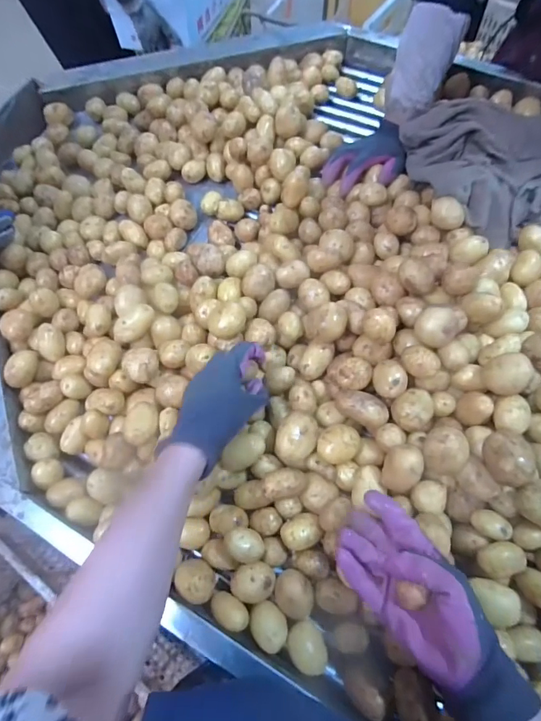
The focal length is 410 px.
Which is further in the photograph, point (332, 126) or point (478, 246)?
point (332, 126)

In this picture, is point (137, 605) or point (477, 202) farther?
point (477, 202)

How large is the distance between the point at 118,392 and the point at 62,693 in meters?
0.34

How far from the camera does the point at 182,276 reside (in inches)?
23.03

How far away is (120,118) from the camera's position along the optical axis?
0.79m

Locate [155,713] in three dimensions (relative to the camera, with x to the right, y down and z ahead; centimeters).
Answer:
(-6.5, 19.9, 23.1)

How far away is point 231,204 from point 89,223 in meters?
0.24

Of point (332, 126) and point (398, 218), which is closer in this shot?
point (398, 218)

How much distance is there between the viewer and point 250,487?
486mm

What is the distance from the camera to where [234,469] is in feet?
1.58

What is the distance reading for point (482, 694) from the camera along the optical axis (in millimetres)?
308

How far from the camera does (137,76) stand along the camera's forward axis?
80.2cm

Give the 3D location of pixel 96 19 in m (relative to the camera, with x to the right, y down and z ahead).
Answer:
(-0.530, -1.037, 1.247)

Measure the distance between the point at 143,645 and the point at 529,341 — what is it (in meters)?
0.49

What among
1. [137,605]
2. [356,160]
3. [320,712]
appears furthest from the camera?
[356,160]

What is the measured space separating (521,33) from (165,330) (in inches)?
29.55

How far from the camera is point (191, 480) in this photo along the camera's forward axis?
37.3 centimetres

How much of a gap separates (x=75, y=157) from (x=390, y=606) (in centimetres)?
86.6

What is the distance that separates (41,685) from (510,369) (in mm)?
485

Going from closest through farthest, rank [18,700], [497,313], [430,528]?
[18,700] < [430,528] < [497,313]

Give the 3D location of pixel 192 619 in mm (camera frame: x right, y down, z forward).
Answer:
(-81, 270, 427)

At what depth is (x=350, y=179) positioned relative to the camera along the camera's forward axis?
0.64 metres

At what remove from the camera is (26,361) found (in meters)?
0.58
